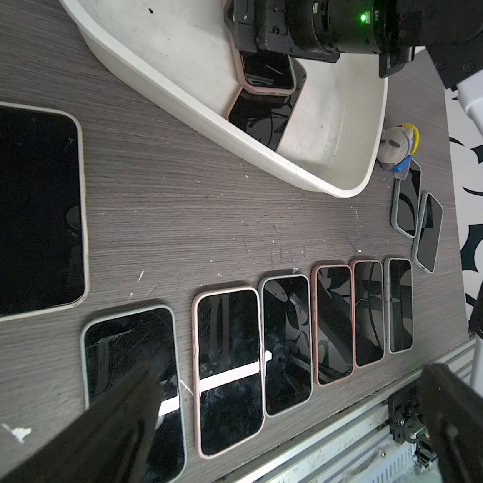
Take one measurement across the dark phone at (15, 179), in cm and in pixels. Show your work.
Actual size ~ 15.1 cm
Edge pixels: (11, 106), (23, 313)
Size in pixels = sqrt((23 - 11)**2 + (313 - 106)**2) = 207 px
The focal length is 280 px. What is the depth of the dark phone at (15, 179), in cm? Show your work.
Depth = focal length * actual size / size in pixels = 280 * 15.1 / 207 = 20.4 cm
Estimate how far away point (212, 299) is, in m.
0.30
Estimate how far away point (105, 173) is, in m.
0.26
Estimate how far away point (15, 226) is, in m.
0.21
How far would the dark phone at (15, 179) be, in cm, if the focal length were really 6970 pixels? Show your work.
Depth = focal length * actual size / size in pixels = 6970 * 15.1 / 207 = 508.4 cm
